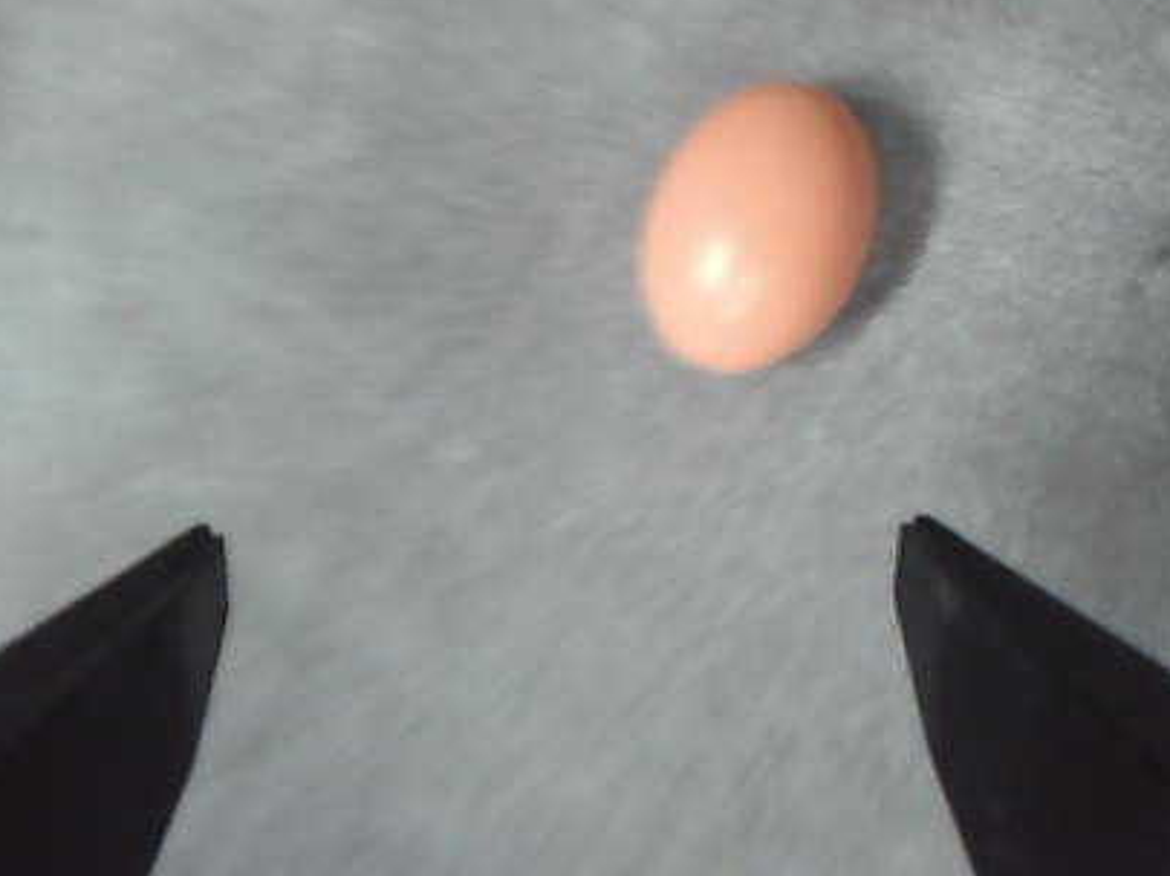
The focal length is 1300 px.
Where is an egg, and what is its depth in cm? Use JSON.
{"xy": [758, 226], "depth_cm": 24.3}
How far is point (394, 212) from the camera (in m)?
0.314
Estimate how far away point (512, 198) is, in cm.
30.4
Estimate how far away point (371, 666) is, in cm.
28.3
